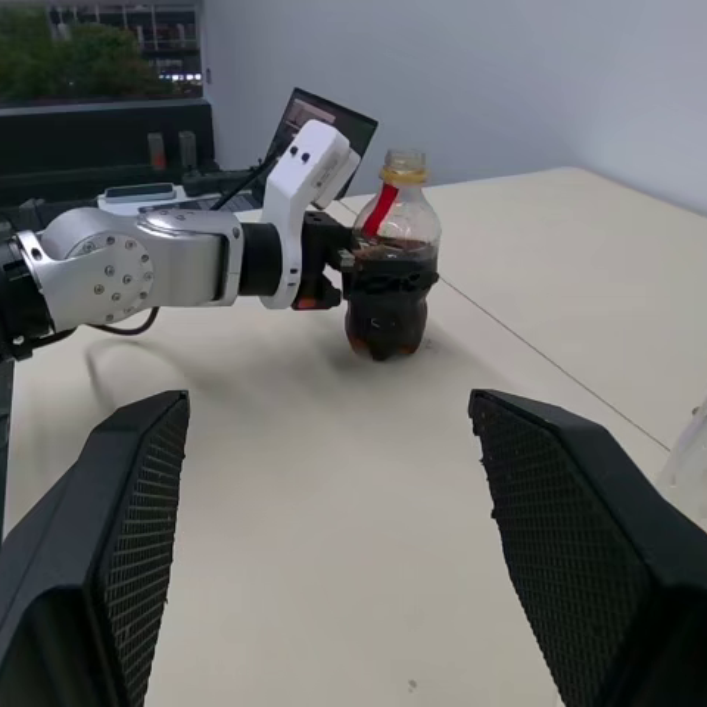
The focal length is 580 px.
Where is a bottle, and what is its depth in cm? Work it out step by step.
Location: (398, 229)
Edges: (386, 358), (404, 151)
Apparent size = √((404 - 386)² + (358 - 151)²) = 208 px
Actual size ≈ 14.4 cm
Depth = focal length × actual size / apparent size = 580 × 14.4 / 208 = 40.2 cm
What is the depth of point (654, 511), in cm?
6.5
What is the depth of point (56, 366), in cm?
43.5
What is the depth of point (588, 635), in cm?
6.8
